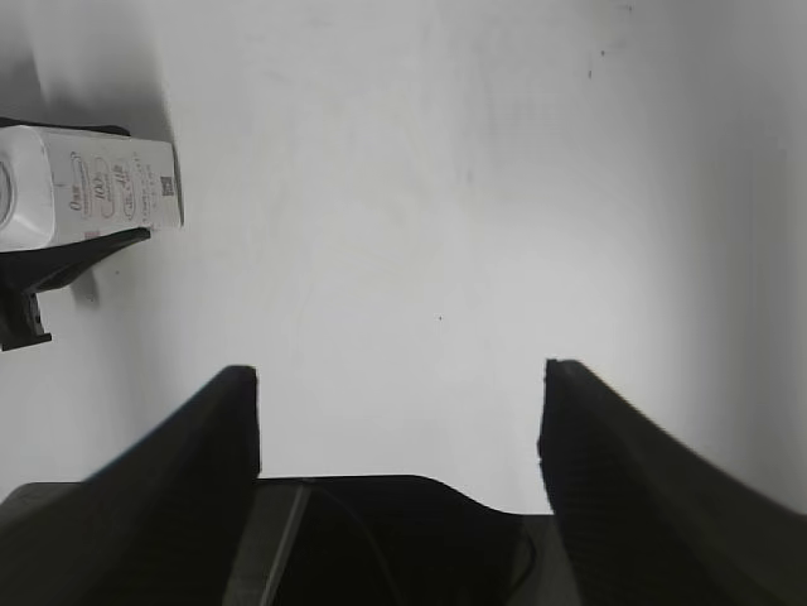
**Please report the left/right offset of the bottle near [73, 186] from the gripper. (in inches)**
I'd say 6.0 inches to the left.

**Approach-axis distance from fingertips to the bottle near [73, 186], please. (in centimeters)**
That'd be 19.7 centimeters.

